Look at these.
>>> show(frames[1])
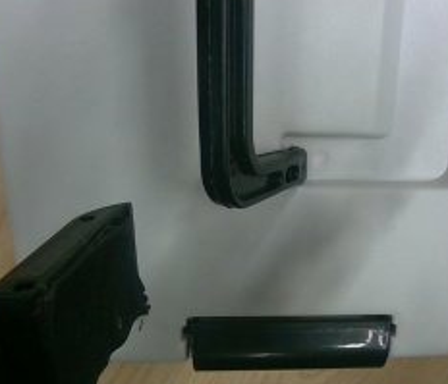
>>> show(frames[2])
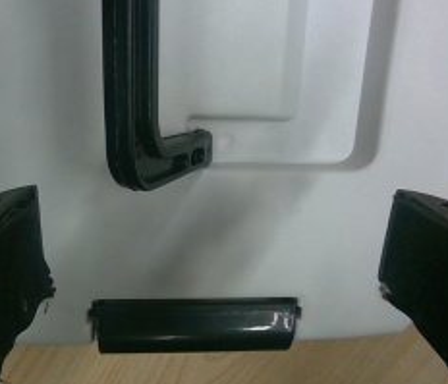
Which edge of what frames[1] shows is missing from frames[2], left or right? Left
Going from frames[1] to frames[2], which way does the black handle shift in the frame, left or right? Left
